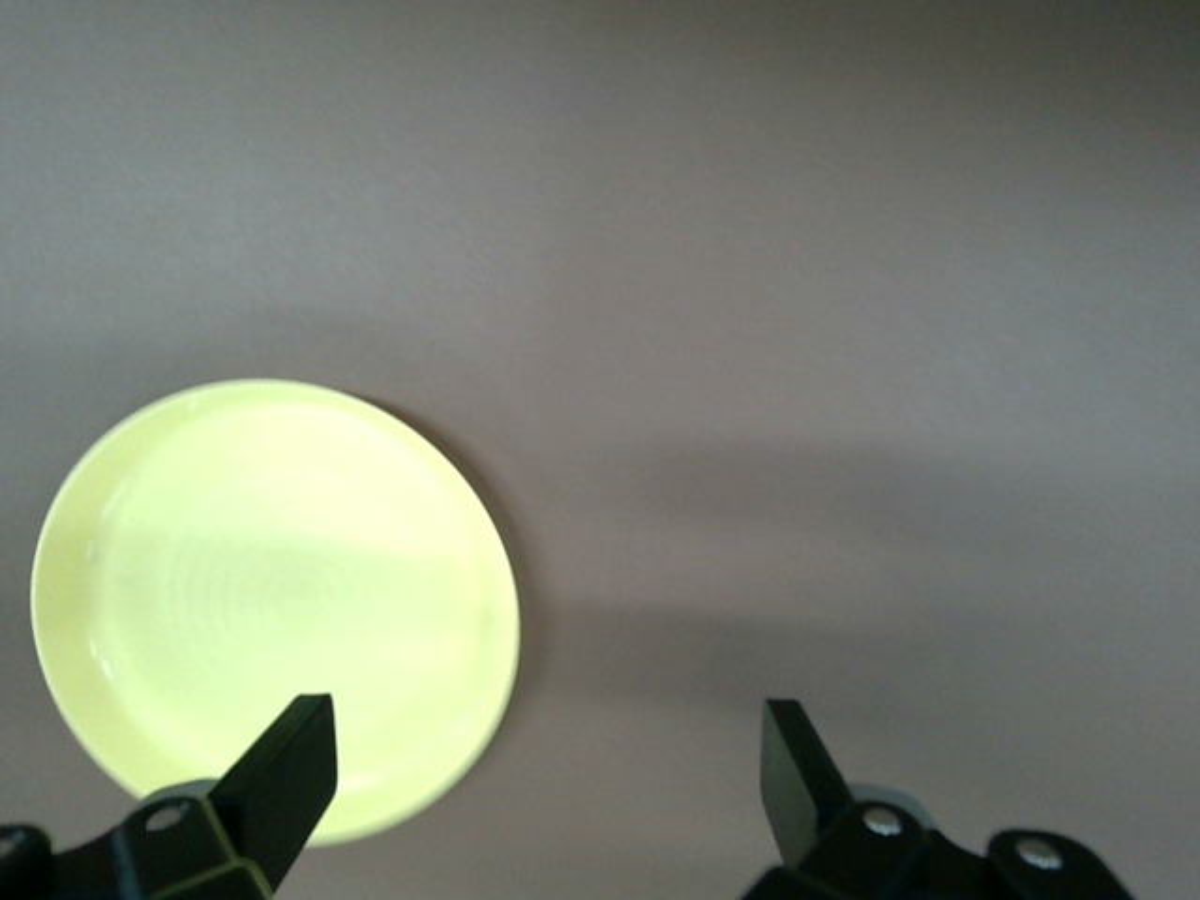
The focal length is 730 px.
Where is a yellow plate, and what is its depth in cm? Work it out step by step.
Pixel: (259, 544)
Edge pixels: (39, 540), (514, 666)
Apparent span = sqrt((514 - 39)^2 + (666 - 540)^2) = 491 px
Physical span ≈ 18.6 cm
Distance = focal length * physical span / apparent span = 730 * 18.6 / 491 = 27.7 cm
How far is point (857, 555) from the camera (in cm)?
29.4
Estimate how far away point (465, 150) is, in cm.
27.0
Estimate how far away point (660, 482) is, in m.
0.29
